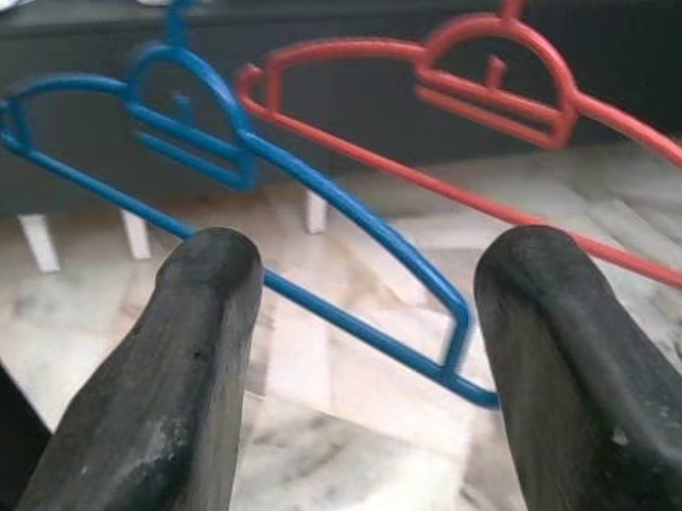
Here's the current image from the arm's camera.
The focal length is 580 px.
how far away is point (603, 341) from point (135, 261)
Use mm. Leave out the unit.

1261

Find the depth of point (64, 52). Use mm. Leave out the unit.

861

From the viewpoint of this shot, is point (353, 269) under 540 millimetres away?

No

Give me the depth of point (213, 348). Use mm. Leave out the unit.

69

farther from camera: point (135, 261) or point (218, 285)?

point (135, 261)

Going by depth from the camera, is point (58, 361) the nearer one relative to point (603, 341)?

No

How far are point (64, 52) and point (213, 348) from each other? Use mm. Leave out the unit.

950

